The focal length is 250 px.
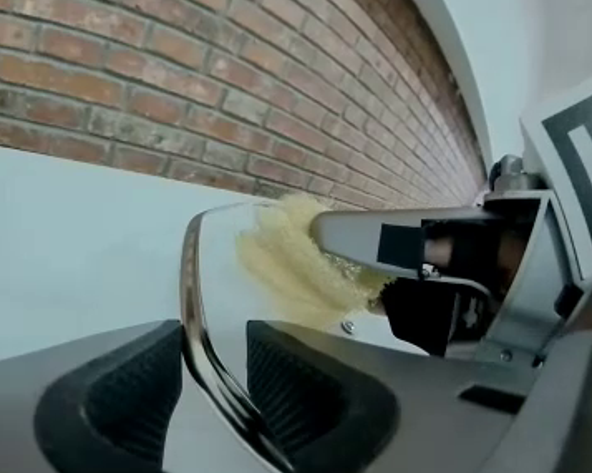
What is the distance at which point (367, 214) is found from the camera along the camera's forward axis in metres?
0.141

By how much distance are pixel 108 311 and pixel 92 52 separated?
16.06 inches

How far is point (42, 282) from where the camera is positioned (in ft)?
0.393

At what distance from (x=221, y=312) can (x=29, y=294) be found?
155 millimetres

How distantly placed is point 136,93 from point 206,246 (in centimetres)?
31.6

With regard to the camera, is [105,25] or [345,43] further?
[345,43]

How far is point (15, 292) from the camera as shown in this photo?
0.100 meters

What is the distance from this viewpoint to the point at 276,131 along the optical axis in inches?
22.68

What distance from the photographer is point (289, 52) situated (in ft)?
1.549

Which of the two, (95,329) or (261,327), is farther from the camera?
(95,329)

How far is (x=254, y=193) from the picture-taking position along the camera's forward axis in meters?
0.649

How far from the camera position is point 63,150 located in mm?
295

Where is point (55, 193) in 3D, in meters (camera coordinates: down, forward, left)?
(-0.040, 0.187, 0.257)

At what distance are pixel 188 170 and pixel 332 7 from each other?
519 mm

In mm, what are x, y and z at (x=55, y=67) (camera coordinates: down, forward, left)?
(-265, 214, 359)

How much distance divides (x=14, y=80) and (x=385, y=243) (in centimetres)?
52.6

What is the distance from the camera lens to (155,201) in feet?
0.963

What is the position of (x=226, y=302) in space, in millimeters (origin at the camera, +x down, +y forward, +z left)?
(63, 226, 62)

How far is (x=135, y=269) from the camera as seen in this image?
0.622 feet

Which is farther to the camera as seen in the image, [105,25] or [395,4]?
[395,4]

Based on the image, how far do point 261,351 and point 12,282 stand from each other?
176 millimetres

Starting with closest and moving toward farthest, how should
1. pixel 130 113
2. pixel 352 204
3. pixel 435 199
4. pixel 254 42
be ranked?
pixel 130 113 < pixel 254 42 < pixel 352 204 < pixel 435 199

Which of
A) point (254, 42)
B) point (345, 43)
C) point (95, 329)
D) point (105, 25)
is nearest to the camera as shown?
point (95, 329)
